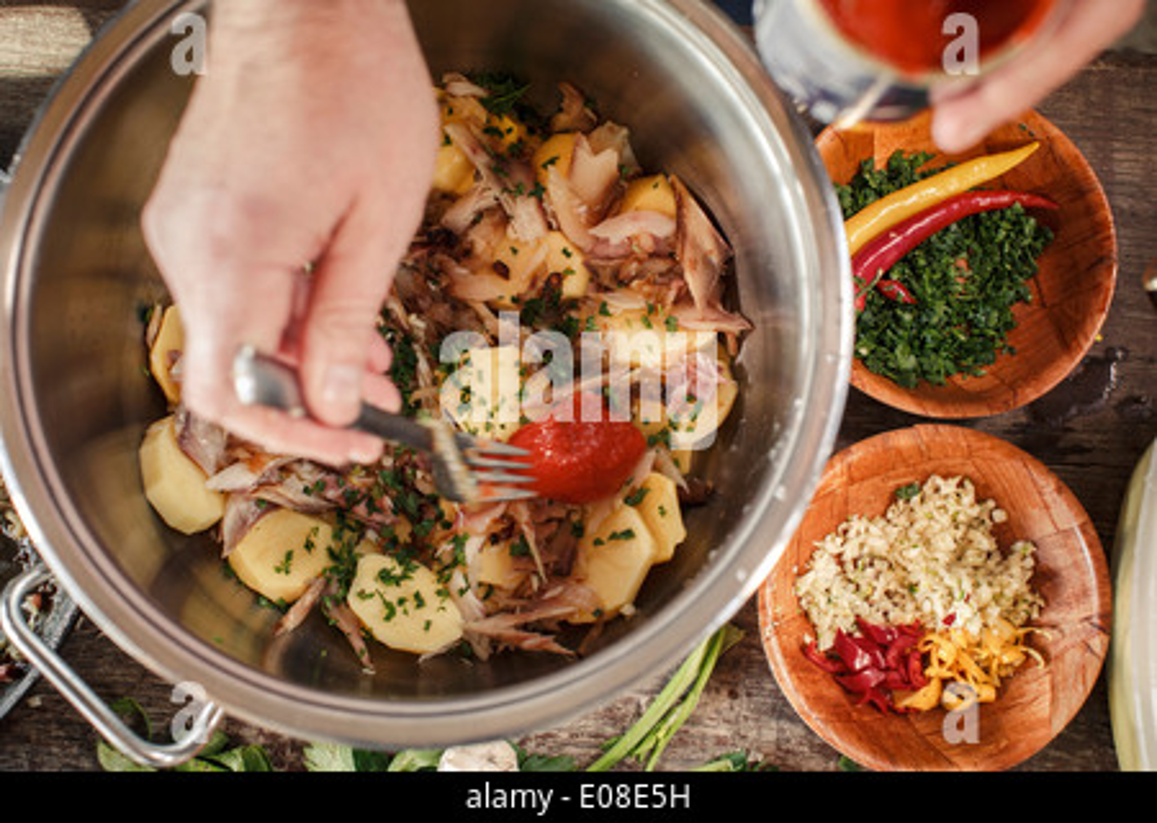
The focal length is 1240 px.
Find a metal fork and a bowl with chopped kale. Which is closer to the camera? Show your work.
Metal fork: at (428, 435), depth ≈ 46.8 cm
Bowl with chopped kale: at (970, 263), depth ≈ 61.3 cm
Compare the depths: 46.8 < 61.3
Answer: metal fork
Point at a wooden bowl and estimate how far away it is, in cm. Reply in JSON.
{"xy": [1052, 579], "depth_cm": 57.8}
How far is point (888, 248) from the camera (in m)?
0.593
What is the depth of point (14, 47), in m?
0.609
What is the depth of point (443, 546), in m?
0.523
